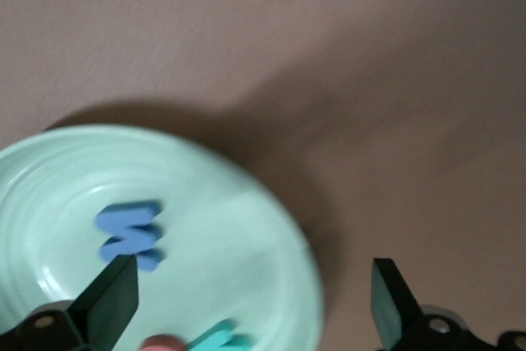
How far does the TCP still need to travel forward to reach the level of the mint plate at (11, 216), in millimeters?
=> 53 millimeters
